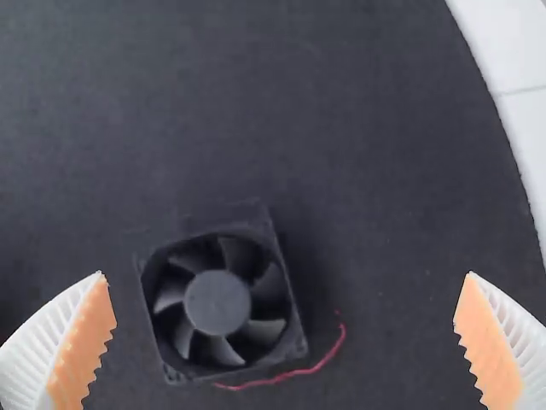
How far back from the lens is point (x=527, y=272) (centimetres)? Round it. about 31 centimetres
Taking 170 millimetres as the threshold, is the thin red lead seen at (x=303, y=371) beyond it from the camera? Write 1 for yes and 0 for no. 1
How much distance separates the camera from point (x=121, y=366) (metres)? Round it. about 0.31 metres
